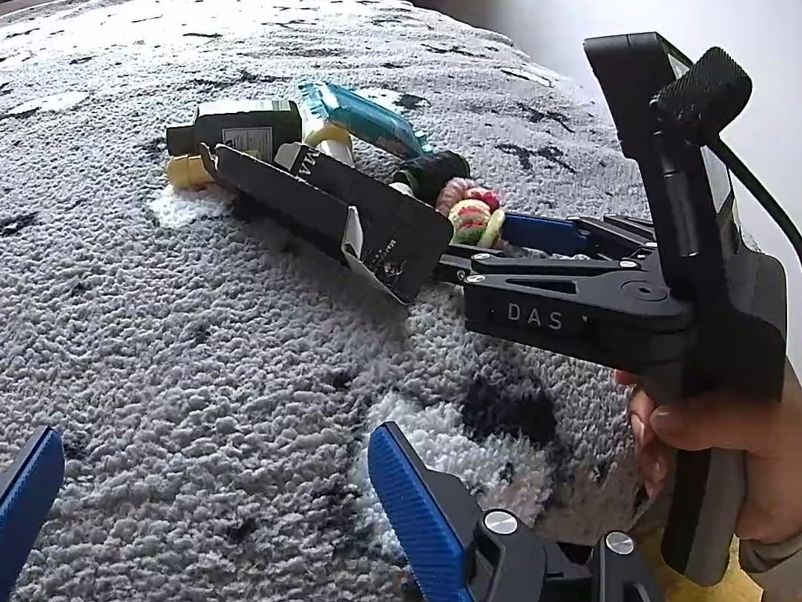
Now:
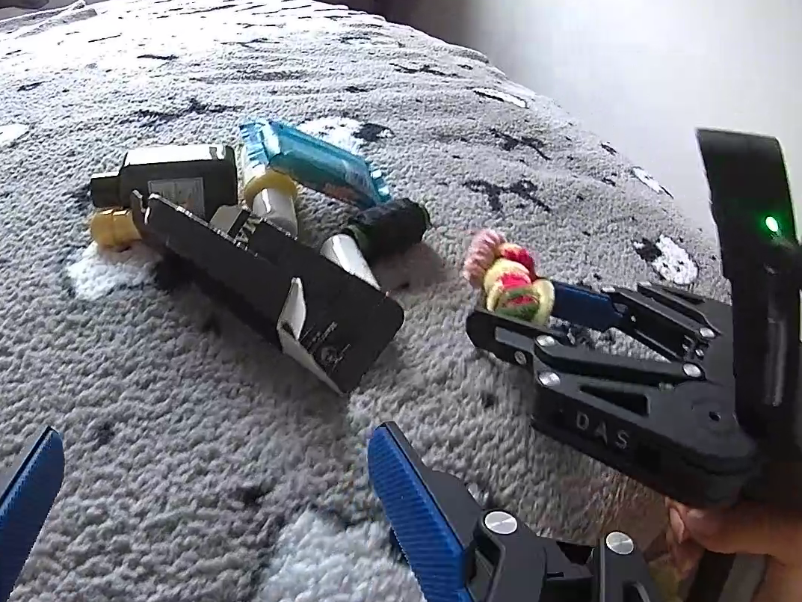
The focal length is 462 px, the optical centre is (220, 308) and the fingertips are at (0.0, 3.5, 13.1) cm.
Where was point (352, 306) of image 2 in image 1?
[414, 225]
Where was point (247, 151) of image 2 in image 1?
[307, 106]
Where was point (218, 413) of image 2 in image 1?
[303, 316]
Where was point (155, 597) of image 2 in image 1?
[260, 470]
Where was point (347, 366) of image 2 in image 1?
[407, 278]
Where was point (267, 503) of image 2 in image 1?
[355, 386]
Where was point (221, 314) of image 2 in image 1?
[296, 240]
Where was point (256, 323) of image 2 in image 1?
[326, 247]
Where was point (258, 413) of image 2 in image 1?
[338, 316]
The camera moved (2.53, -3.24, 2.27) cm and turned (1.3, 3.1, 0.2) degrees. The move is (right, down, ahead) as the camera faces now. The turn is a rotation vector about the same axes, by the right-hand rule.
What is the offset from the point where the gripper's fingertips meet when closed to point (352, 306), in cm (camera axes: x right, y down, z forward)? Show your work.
Same point in image 1: (414, 225)
Lens distortion: too large to triangulate
Estimated depth ≈ 17.1 cm
Right of the camera = (x - centre x) × depth / focal length = (352 - 220) × 17.1 / 462 = 4.9 cm
Down from the camera = (y - centre y) × depth / focal length = (306 - 308) × 17.1 / 462 = -0.1 cm
Offset = (right, down, depth) - fingertips = (4.9, -0.1, 17.1) - (0.0, 3.5, 13.1) = (4.9, -3.6, 4.0) cm
Between the fingers? no
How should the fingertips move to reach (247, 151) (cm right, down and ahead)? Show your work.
Same point in image 1: (307, 106)
Lens distortion: too large to triangulate
Estimated depth ≈ 25.0 cm
Right of the camera ≈ 1.5 cm
Down from the camera ≈ -8.9 cm
Offset = (right, down, depth) - fingertips = (1.5, -8.9, 25.0) - (0.0, 3.5, 13.1) = (1.5, -12.4, 11.9) cm
Between the fingers? no
